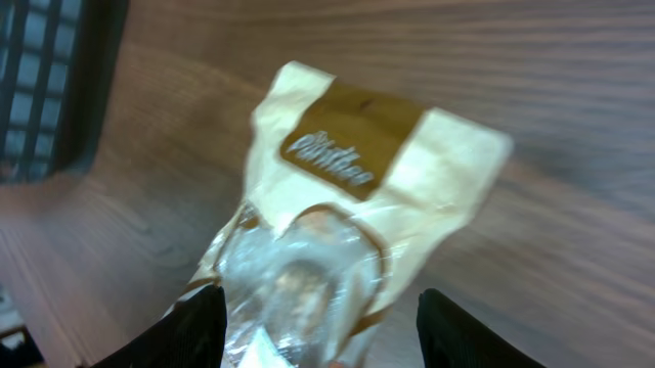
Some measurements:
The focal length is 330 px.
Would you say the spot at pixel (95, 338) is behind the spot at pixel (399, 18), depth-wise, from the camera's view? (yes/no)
Yes.
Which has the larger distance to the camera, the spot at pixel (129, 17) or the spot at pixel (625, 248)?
The spot at pixel (129, 17).
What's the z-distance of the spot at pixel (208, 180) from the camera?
27.7 cm.
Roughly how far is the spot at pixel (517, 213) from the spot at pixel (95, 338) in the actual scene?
43.8 cm.
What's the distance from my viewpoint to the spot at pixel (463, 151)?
16.5 cm.
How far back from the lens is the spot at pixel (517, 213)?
15.9 cm.
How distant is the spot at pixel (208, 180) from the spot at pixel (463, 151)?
20.1 cm.
